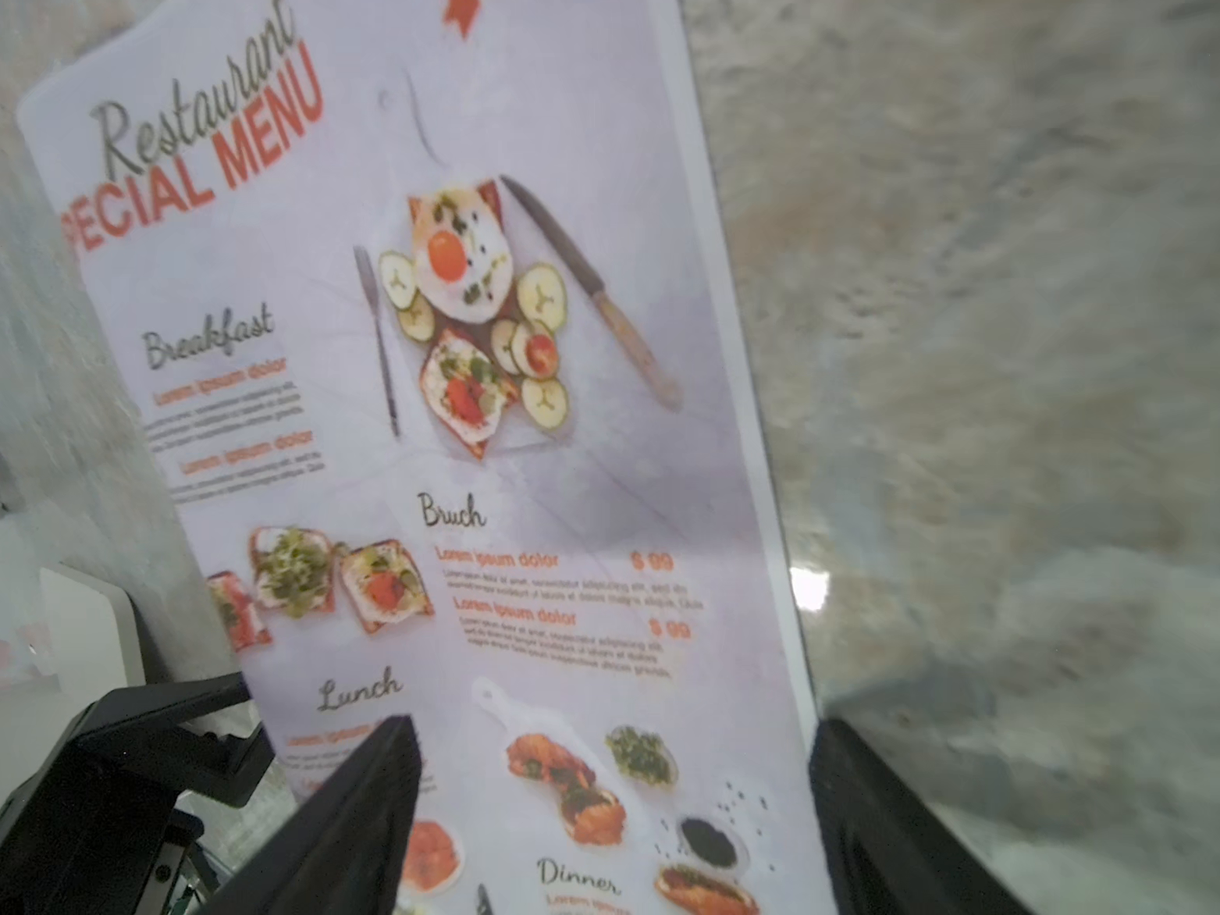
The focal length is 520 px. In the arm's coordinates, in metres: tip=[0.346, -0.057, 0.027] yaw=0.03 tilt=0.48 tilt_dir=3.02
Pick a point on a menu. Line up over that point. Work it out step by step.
Menu: at (382, 187)
Spot straight below the gripper: (672, 673)
Offset right in the picture ≈ -0.064 m
Offset up in the picture ≈ 0.088 m
Picture right, in the arm's axes = (cos(yaw), sin(yaw)) = (cos(0.03), sin(0.03)) = (1.000, 0.030)
Picture up, in the arm's axes = (-sin(yaw), cos(yaw)) = (-0.030, 1.000)
Move = offset right × picture right + offset up × picture up = -0.064 × (1.000, 0.030) + 0.088 × (-0.030, 1.000) = (-0.067, 0.086) m
Target = tip + move = (0.346, -0.057) + (-0.067, 0.086) = (0.279, 0.029) m
Distance to move = √((-0.067)² + 0.086²) = 0.109 m
Already lined up (within 0.02 m)? 0.109 ≥ 0.02, so no
